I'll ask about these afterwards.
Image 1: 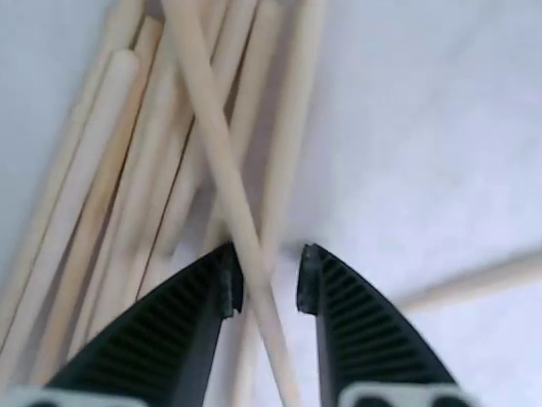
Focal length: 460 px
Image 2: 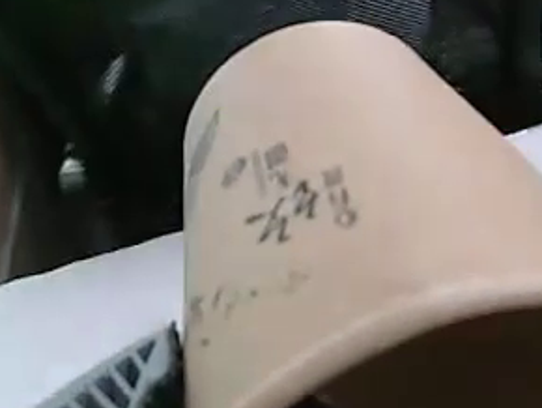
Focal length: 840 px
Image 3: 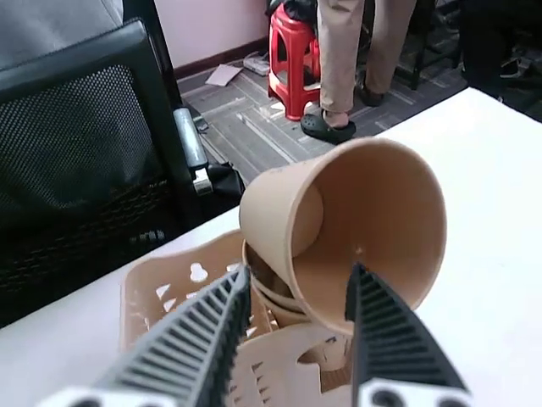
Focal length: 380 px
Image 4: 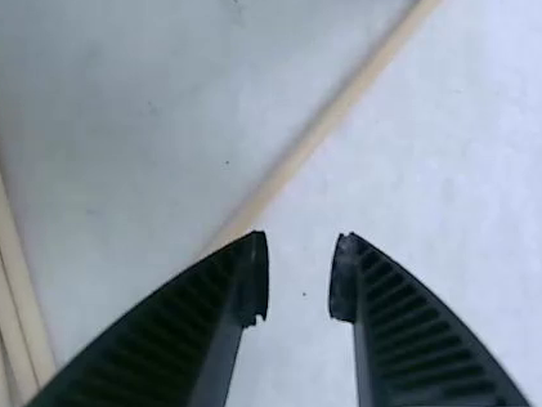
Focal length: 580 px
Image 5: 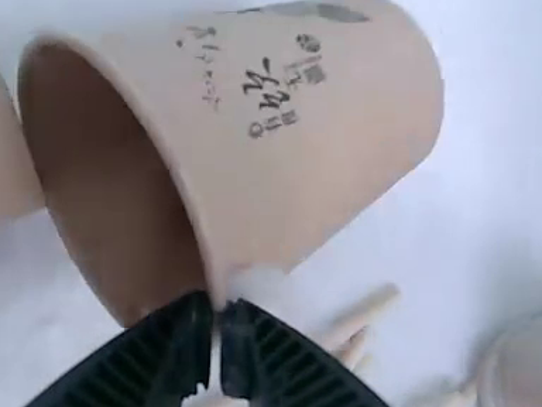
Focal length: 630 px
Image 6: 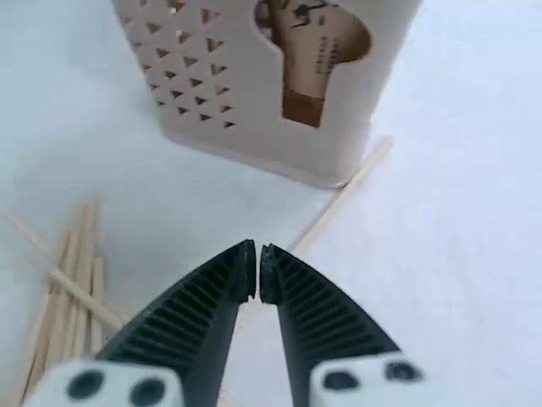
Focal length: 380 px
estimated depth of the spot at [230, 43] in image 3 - 223 cm.
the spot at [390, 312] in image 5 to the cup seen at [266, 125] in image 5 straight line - 10 cm.
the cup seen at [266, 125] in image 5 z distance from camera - 14 cm.
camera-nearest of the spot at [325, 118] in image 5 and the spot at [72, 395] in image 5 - The spot at [72, 395] in image 5.
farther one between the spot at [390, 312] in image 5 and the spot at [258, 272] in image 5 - The spot at [390, 312] in image 5.
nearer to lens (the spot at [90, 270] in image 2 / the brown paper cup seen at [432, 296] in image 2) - The brown paper cup seen at [432, 296] in image 2.
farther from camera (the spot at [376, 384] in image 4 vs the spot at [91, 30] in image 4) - The spot at [91, 30] in image 4.
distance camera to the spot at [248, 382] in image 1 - 14 cm.
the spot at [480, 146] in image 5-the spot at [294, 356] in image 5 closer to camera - The spot at [294, 356] in image 5.
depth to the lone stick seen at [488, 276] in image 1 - 12 cm.
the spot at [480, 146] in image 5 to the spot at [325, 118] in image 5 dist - 9 cm.
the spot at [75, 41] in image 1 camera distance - 10 cm.
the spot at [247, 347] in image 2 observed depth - 11 cm.
